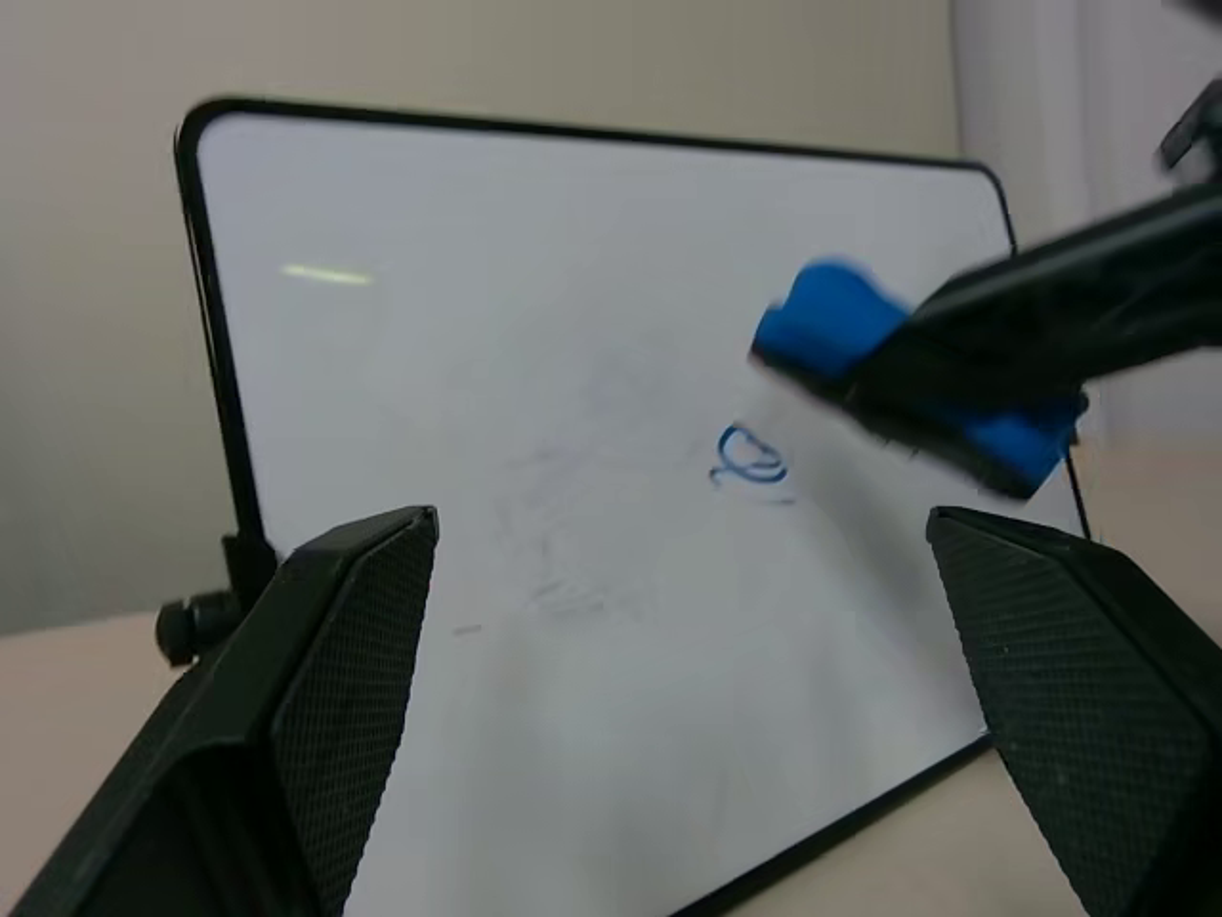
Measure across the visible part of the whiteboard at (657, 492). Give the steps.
True span ≈ 22.9 cm
Edges: (572, 130), (747, 872)
Span in pixels = √((747 − 572)² + (872 − 130)²) = 762 px
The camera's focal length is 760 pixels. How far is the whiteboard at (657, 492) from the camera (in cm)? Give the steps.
Depth = focal length × true span / span in pixels = 760 × 22.9 / 762 = 22.8 cm
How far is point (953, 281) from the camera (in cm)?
14.0
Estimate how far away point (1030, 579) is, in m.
0.080
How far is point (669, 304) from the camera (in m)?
0.232
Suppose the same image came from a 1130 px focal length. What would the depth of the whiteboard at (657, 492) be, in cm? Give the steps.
Depth = focal length × true span / span in pixels = 1130 × 22.9 / 762 = 34.0 cm
